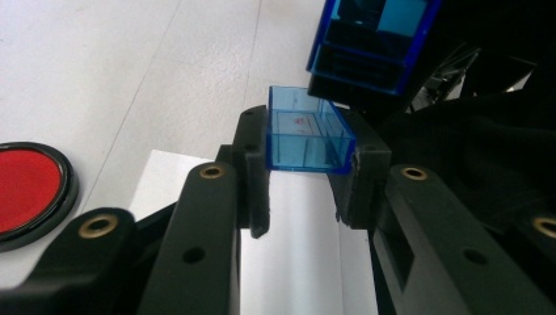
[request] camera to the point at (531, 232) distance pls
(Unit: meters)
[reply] 0.062 m.
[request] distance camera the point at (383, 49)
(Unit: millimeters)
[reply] 93 mm.
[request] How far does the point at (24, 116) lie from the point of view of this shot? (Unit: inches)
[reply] 8.1 in.
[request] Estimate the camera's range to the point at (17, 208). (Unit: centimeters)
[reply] 16.2 cm.
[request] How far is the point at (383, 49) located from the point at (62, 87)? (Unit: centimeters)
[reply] 24.9 cm.
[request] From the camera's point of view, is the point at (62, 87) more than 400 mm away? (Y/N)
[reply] N.
